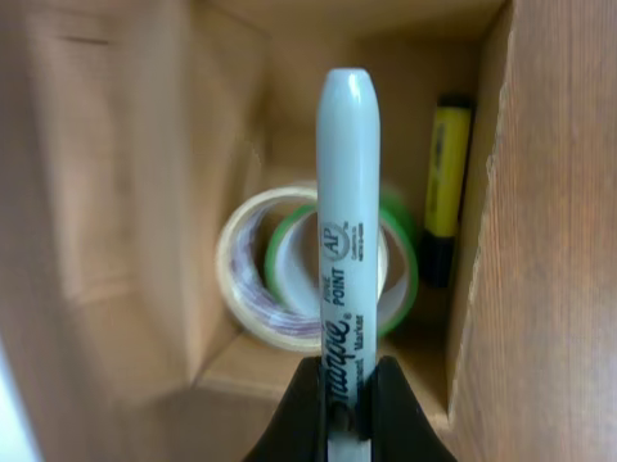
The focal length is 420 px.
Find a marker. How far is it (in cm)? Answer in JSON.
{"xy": [351, 218], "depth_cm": 7.7}
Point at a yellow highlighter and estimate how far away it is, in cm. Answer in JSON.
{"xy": [447, 168], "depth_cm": 24.5}
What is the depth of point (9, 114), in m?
0.301
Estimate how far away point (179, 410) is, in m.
0.349
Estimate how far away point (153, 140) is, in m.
0.288
